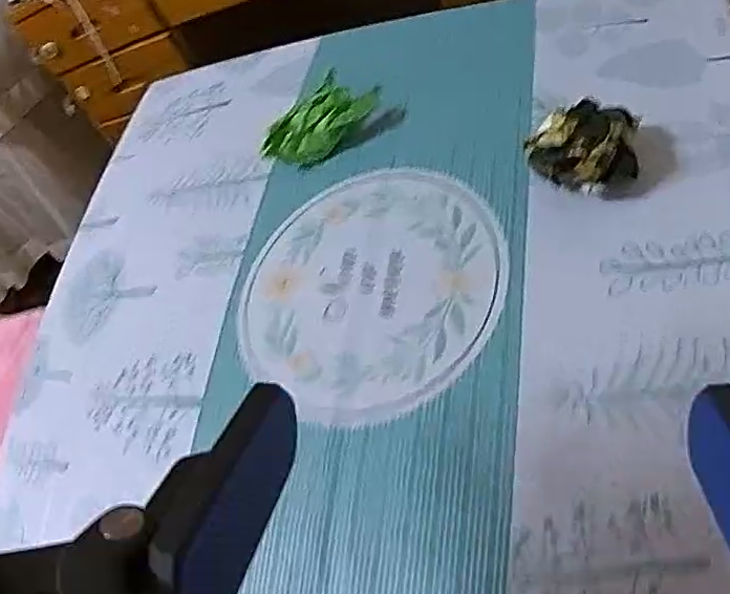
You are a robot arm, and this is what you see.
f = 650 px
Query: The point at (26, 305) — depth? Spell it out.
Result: one hundred sixty-eight centimetres
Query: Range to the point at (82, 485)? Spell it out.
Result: forty-six centimetres
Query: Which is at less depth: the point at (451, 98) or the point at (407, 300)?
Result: the point at (407, 300)
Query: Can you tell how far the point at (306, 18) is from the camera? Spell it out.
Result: one hundred one centimetres
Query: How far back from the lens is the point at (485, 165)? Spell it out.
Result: forty-five centimetres
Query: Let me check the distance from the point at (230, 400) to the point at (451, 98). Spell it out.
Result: twenty-nine centimetres
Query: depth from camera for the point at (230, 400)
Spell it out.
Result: forty-four centimetres
